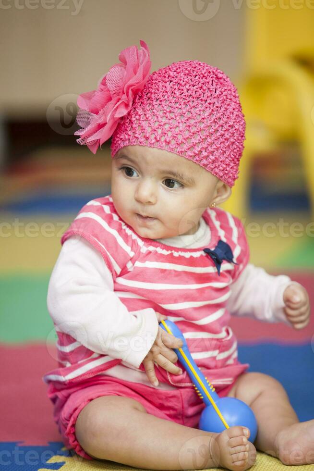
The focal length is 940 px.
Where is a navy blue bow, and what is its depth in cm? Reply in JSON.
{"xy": [221, 254], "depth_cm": 102.1}
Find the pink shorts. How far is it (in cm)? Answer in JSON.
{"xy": [141, 393], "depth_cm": 96.5}
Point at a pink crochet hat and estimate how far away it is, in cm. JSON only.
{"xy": [167, 111], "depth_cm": 96.2}
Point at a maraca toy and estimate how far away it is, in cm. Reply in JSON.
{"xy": [206, 392], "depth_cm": 96.3}
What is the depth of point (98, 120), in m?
0.971
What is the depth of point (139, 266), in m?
0.976
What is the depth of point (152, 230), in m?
0.982
